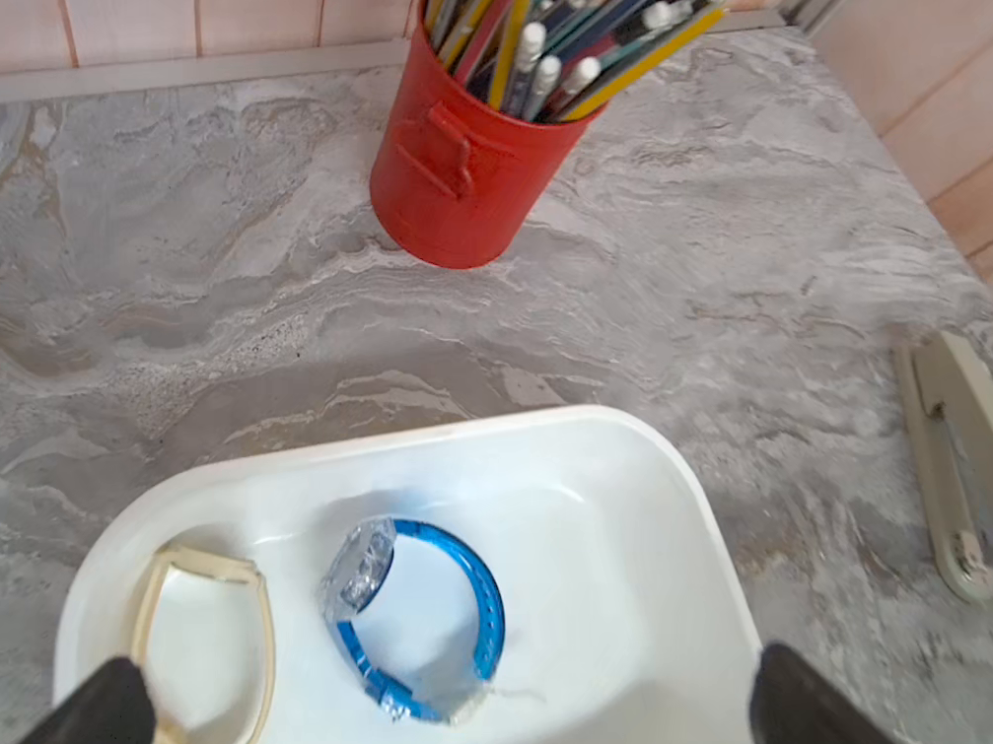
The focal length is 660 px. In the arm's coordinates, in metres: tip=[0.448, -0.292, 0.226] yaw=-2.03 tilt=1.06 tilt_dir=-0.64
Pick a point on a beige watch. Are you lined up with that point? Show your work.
Beige watch: at (263, 650)
Going straight down, the gripper lands at: (300, 725)
Gap right in the picture ≈ -0.017 m
Gap up in the picture ≈ 0.023 m
Picture right, in the arm's axes = (cos(yaw), sin(yaw)) = (cos(-2.03), sin(-2.03)) = (-0.443, -0.896)
Picture up, in the arm's axes = (-sin(yaw), cos(yaw)) = (0.896, -0.443)
Move = gap right × picture right + gap up × picture up = -0.017 × (-0.443, -0.896) + 0.023 × (0.896, -0.443) = (0.028, 0.005) m
New position = tip + move = (0.448, -0.292) + (0.028, 0.005) = (0.476, -0.287) m
Length of the move = √(0.028² + 0.005²) = 0.028 m
Lined up (within 0.02 m)? 0.028 ≥ 0.02, so no
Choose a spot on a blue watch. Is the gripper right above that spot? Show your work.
Blue watch: at (486, 602)
Going straight down, the gripper lands at: (300, 725)
Gap right in the picture ≈ 0.071 m
Gap up in the picture ≈ 0.042 m
Picture right, in the arm's axes = (cos(yaw), sin(yaw)) = (cos(-2.03), sin(-2.03)) = (-0.443, -0.896)
Picture up, in the arm's axes = (-sin(yaw), cos(yaw)) = (0.896, -0.443)
Move = gap right × picture right + gap up × picture up = 0.071 × (-0.443, -0.896) + 0.042 × (0.896, -0.443) = (0.006, -0.082) m
New position = tip + move = (0.448, -0.292) + (0.006, -0.082) = (0.454, -0.374) m
Length of the move = √(0.006² + (-0.082)²) = 0.082 m
Lined up (within 0.02 m)? 0.082 ≥ 0.02, so no
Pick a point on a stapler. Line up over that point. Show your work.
Stapler: at (976, 469)
Going straight down, the gripper lands at: (300, 725)
Gap right in the picture ≈ 0.366 m
Gap up in the picture ≈ 0.117 m
Picture right, in the arm's axes = (cos(yaw), sin(yaw)) = (cos(-2.03), sin(-2.03)) = (-0.443, -0.896)
Picture up, in the arm's axes = (-sin(yaw), cos(yaw)) = (0.896, -0.443)
Move = gap right × picture right + gap up × picture up = 0.366 × (-0.443, -0.896) + 0.117 × (0.896, -0.443) = (-0.057, -0.380) m
New position = tip + move = (0.448, -0.292) + (-0.057, -0.380) = (0.391, -0.672) m
Length of the move = √((-0.057)² + (-0.380)²) = 0.384 m
Already lined up (within 0.02 m)? 0.384 ≥ 0.02, so no
